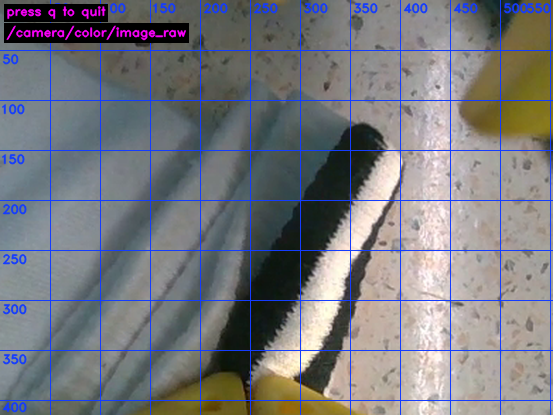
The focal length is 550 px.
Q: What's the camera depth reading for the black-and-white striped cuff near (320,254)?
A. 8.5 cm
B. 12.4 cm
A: A. 8.5 cm
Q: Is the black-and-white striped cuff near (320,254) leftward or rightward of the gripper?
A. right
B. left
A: A. right
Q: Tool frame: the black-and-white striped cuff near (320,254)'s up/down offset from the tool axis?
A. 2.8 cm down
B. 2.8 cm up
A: B. 2.8 cm up
